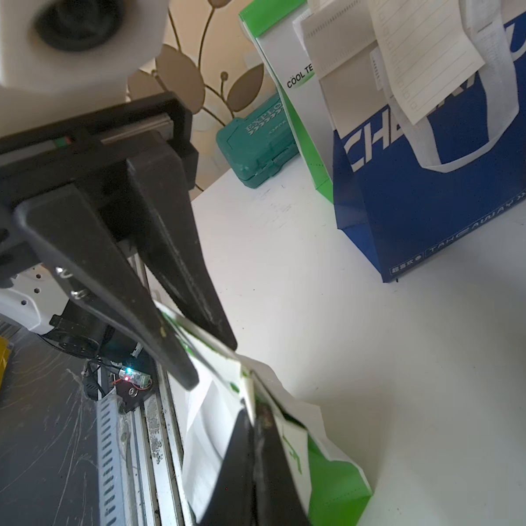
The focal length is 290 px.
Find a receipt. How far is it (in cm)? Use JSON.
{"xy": [431, 55], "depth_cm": 23.2}
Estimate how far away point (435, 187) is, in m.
0.294
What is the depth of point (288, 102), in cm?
37.1
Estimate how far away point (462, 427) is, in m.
0.261
